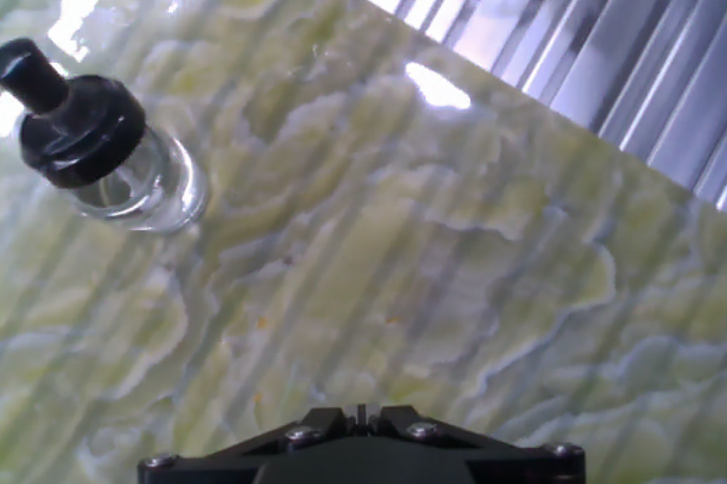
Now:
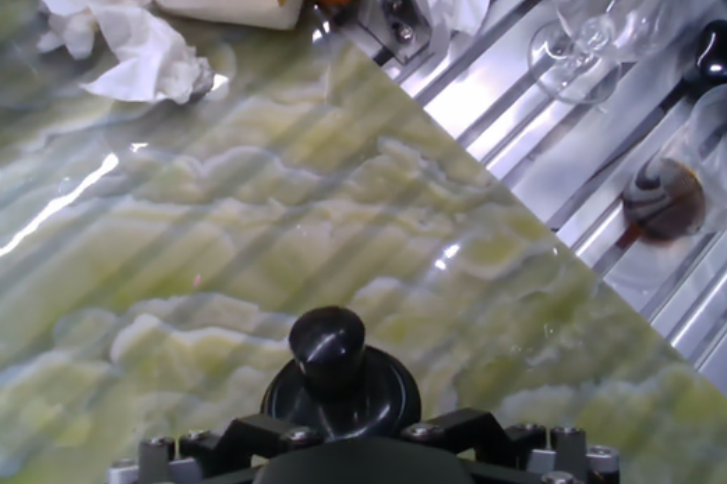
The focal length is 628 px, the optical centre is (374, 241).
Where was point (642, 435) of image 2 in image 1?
[408, 114]
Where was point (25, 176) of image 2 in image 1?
out of view
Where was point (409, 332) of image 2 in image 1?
[198, 81]
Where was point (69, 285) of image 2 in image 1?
out of view
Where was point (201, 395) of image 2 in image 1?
hidden
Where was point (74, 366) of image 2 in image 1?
out of view
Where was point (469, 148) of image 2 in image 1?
out of view
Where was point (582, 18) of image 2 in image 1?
out of view
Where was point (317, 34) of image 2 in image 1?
out of view
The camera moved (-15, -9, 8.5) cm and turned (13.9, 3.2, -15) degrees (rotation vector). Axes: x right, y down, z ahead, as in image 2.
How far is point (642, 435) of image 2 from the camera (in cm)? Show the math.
In image 1: (408, 114)
Lens distortion: small
With the camera's turn undone = (408, 114) rotated by (-13.9, -3.2, 15) degrees = (384, 275)
Shift in x = 384 - 642 = -258 px
Pixels from centre = 384 - 374 = 10 px
Depth = (focal length * move right - pixels from centre * move ahead) / shift = (628 * (-15) - 10 * 8.5) / (-258) = (-9420 - 85) / (-258) = -9505 / (-258) = 36.8 cm
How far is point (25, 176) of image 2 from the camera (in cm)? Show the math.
In image 1: out of view, so can't triangulate
Depth: about 36.8 cm
